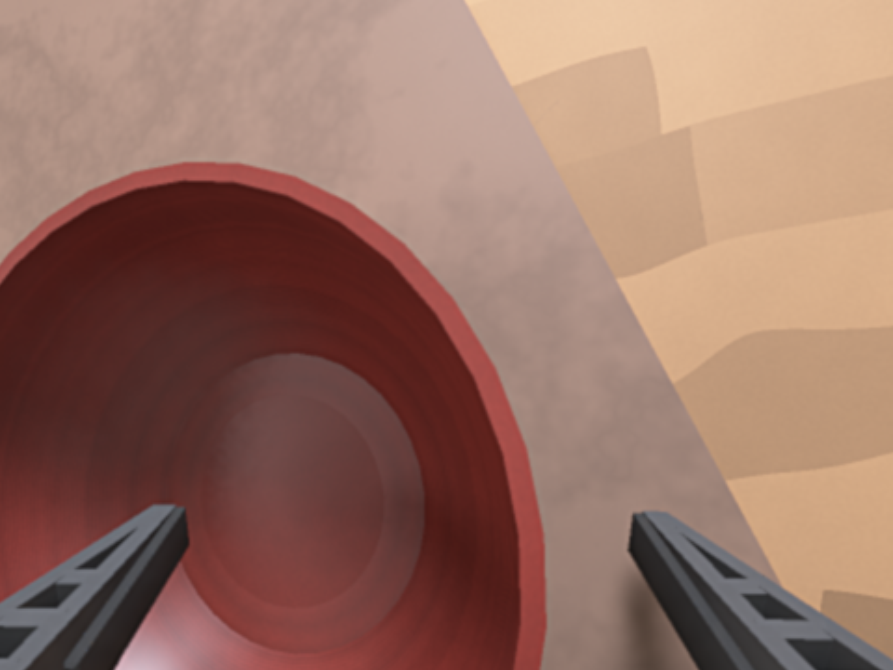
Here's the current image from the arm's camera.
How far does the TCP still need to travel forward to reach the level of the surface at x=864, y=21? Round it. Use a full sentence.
The forward offset of the surface at x=864, y=21 from the gripper's fingertips along the approach axis is 3 centimetres.
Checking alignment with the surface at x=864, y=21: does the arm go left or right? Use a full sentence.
Horizontally, the surface at x=864, y=21 is offset from the gripper to the right.
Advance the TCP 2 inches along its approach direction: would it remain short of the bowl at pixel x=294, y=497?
no
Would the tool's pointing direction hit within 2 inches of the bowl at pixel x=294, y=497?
yes
